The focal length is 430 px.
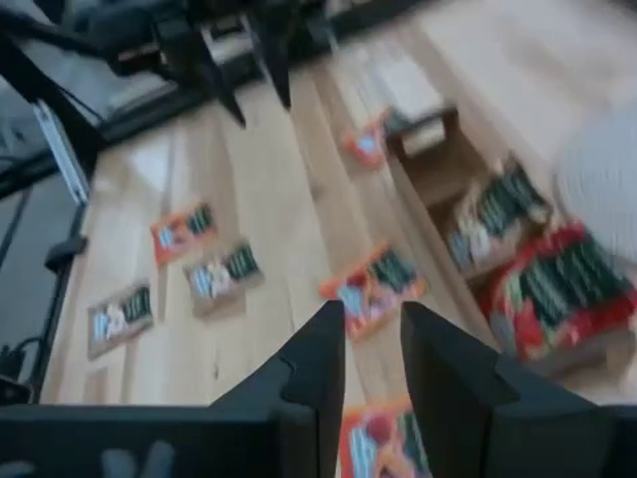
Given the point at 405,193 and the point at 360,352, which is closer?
the point at 360,352

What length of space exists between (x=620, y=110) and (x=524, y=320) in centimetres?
24.9

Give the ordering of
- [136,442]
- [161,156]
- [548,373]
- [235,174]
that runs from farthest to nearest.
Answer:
[161,156]
[235,174]
[548,373]
[136,442]

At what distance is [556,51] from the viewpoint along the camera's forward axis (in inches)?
18.33

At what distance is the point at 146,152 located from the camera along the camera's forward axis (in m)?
0.65

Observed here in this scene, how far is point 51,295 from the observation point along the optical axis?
20.54 inches

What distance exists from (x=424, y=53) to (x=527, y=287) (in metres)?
0.39

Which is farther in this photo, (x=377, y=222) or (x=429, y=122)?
(x=377, y=222)

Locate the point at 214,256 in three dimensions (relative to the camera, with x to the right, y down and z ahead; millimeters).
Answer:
(-110, 19, 460)

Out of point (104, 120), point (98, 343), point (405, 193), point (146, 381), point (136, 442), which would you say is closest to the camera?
point (136, 442)

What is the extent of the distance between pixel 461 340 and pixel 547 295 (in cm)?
20.2

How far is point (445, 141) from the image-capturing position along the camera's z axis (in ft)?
1.30

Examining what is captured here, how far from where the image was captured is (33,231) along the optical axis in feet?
7.64

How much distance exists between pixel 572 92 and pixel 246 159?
1.217ft

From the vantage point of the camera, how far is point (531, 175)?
0.38 m

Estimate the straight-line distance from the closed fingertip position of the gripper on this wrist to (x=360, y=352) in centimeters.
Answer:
24.1

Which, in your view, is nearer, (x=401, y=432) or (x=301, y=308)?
(x=401, y=432)

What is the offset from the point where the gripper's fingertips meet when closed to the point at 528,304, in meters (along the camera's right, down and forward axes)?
(0.116, 0.021, 0.151)

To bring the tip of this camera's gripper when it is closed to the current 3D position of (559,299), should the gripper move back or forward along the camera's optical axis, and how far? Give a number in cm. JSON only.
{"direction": "forward", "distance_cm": 13.4}

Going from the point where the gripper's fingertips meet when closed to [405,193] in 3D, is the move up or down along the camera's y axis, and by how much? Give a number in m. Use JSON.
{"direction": "up", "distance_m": 0.058}

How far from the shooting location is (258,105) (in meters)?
0.62

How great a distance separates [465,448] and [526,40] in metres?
0.55

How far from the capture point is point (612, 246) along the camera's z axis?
30.8cm

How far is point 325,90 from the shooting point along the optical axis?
1.895ft

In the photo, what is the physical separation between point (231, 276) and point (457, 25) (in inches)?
17.28

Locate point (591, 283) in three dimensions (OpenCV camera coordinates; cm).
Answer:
(15.4, 2.5, 23.6)

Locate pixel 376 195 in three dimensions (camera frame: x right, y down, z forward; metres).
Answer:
(0.058, -0.043, 0.432)
